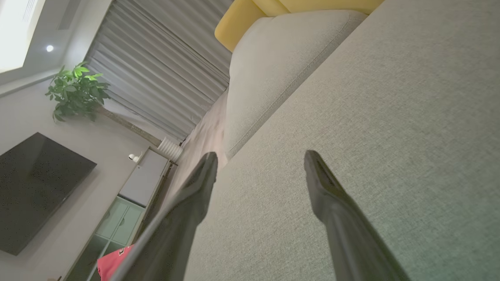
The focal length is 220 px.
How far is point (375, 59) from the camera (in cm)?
26.1
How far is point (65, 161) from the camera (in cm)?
237.7
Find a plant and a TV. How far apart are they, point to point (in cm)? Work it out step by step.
Plant: at (75, 90), depth ≈ 285.4 cm
TV: at (25, 189), depth ≈ 193.5 cm
Offset in the image plane ≈ 117.5 cm
Depth offset = 285.4 − 193.5 = 91.9 cm
Distance = √(offset in the image plane² + depth offset²) = √(117.5² + 91.9²) = 149.2 cm
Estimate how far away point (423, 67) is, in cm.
19.5
